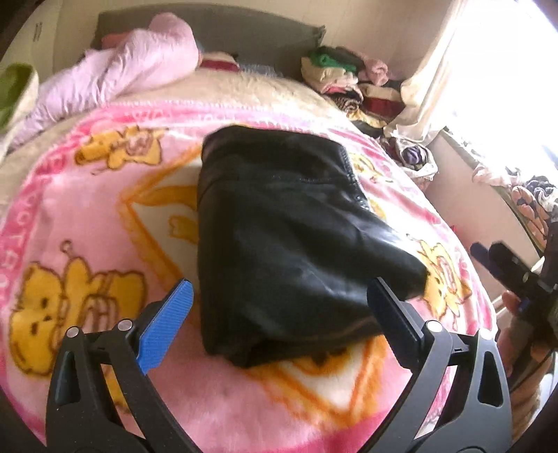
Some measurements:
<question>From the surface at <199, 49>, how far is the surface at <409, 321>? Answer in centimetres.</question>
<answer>168 cm</answer>
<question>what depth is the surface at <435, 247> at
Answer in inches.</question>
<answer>Approximately 15 in.</answer>
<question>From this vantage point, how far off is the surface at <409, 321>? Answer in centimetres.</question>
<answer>It's 7 cm away.</answer>
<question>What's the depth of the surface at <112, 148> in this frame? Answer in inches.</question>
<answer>Roughly 12 in from the viewpoint.</answer>
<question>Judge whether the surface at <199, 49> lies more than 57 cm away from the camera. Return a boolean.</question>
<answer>true</answer>
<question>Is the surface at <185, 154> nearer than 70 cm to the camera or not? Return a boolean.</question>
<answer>true</answer>
